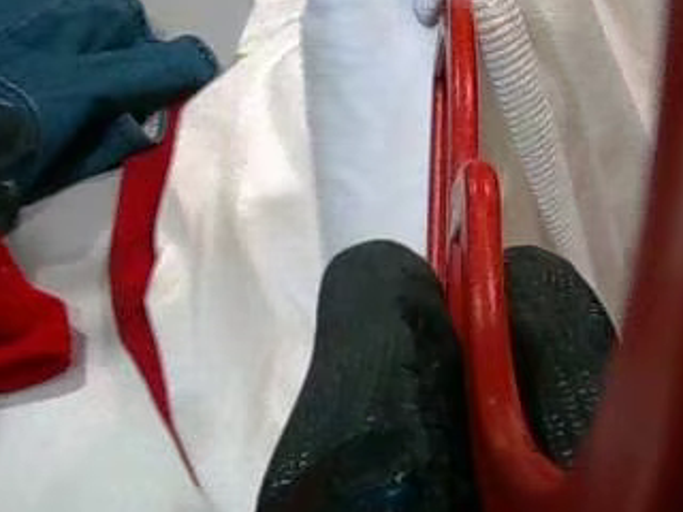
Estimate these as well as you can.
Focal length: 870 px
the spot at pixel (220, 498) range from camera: 0.29 m
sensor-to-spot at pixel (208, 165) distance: 0.42 m
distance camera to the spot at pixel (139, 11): 0.50 m
